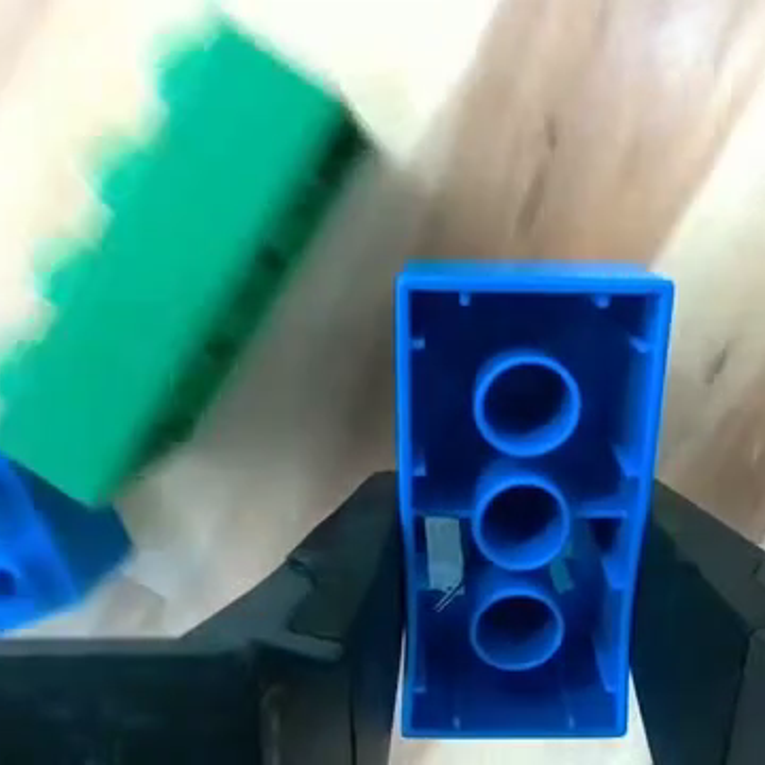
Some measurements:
Query: From the camera's view, to catch the blue block at column 530, row 341 before it topples sideways into the green block at column 217, row 198, put the support on its right or left side?
A) right
B) left
Result: B
Query: Split the photo with one vertical cut so the blue block at column 530, row 341 and the green block at column 217, row 198 land in different parts: is the blue block at column 530, row 341 in the left or right part?
A) left
B) right
Result: B
